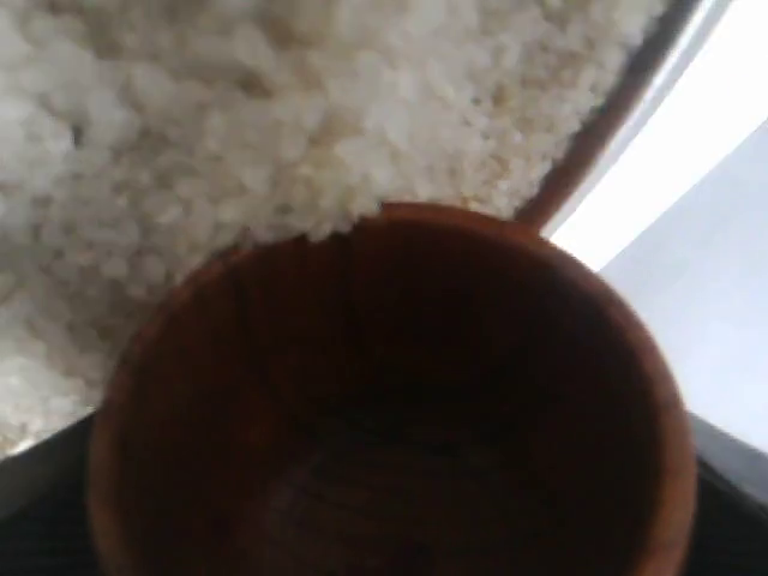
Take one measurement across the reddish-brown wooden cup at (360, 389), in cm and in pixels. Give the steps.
Real size ≈ 7.2 cm
Endpoints: (107, 389), (677, 389)
Size in pixels = 677 − 107 = 570 px
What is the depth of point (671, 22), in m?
0.094
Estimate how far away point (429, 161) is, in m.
0.097
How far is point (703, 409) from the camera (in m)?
0.434
